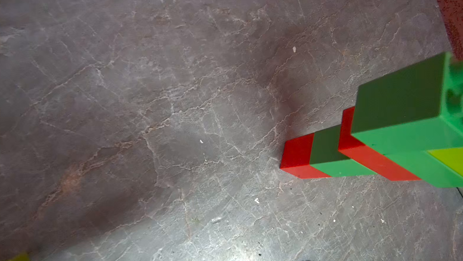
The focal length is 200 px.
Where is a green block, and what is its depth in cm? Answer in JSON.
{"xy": [415, 106], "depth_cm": 9.6}
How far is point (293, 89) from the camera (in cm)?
23.8
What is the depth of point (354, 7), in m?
0.304
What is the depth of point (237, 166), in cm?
19.9
